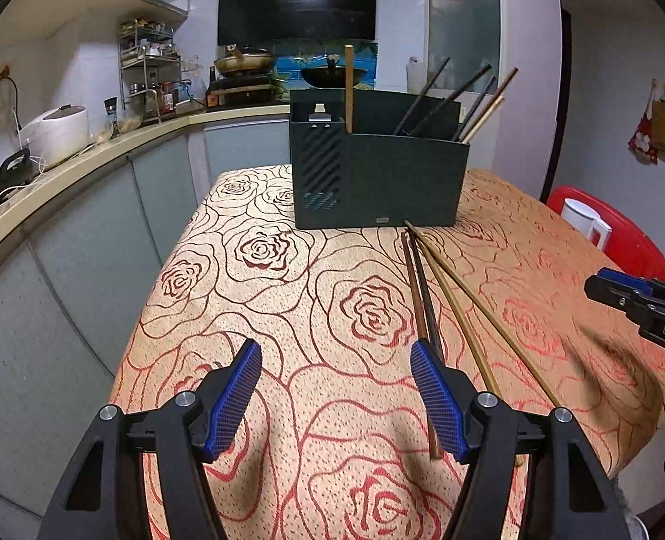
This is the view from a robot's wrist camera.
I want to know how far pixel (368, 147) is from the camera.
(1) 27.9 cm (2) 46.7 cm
1
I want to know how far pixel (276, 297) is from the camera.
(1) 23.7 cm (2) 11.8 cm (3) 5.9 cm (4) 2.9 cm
1
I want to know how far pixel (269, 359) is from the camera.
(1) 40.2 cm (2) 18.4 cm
2
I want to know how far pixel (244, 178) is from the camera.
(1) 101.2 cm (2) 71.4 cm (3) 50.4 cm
3
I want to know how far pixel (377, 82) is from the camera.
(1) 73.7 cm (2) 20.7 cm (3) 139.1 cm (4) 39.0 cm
3
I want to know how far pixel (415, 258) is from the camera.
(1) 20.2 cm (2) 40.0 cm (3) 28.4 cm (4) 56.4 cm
3
